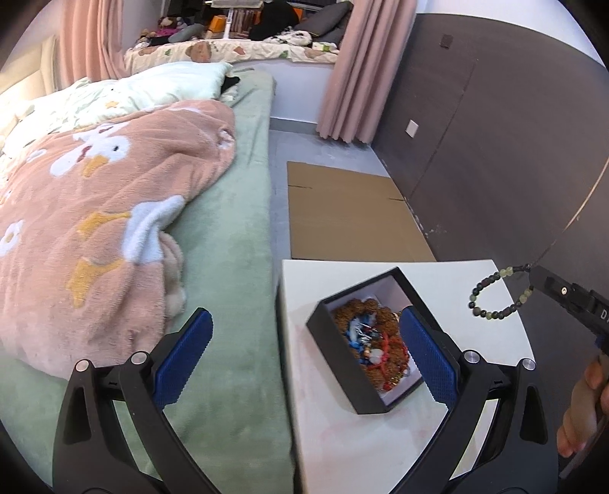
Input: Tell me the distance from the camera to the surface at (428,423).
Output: 180 millimeters, roughly.
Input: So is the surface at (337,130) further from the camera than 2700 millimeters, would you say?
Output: Nope
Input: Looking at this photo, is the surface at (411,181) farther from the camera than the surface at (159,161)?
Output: Yep
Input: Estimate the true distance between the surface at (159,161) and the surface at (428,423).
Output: Looks like 502 millimeters.
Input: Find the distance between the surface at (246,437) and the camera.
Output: 156 millimeters.
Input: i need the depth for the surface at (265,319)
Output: Roughly 246 millimeters from the viewpoint.
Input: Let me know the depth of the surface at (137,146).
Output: About 267 millimeters.
